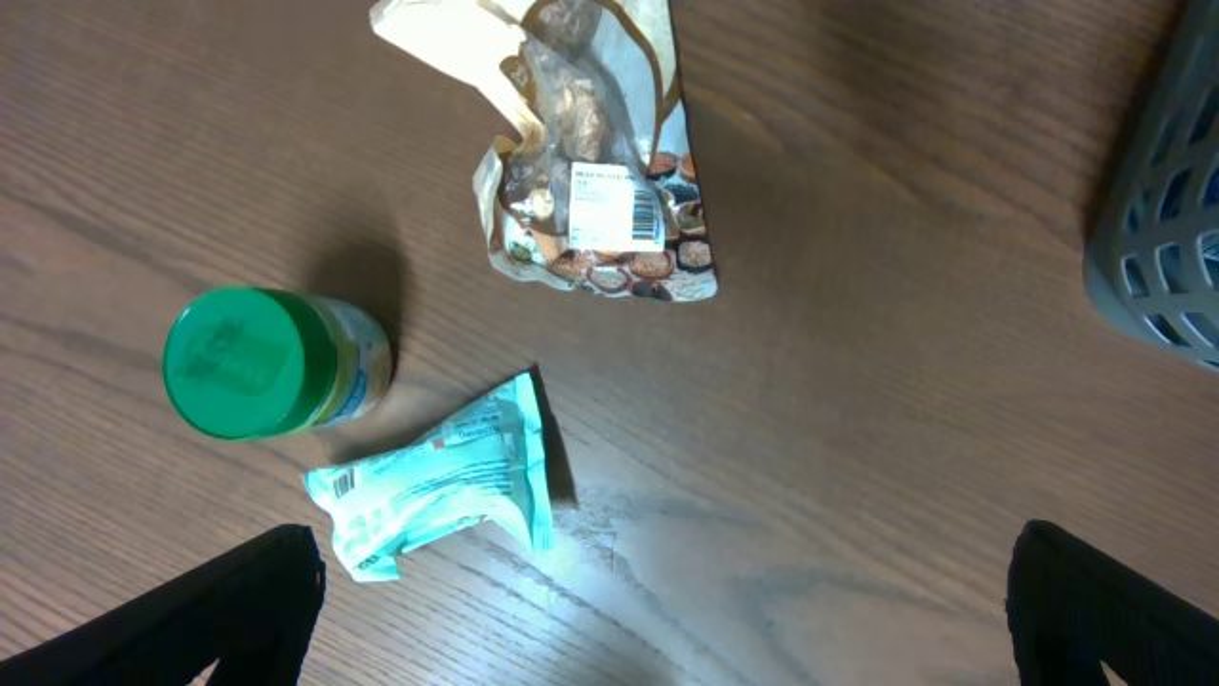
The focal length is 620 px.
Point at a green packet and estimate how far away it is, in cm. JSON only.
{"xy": [463, 477], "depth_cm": 28.7}
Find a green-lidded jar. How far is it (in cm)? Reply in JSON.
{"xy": [277, 364], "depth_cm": 25.5}
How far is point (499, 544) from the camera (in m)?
0.328
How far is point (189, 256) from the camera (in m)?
0.352
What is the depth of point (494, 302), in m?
0.332
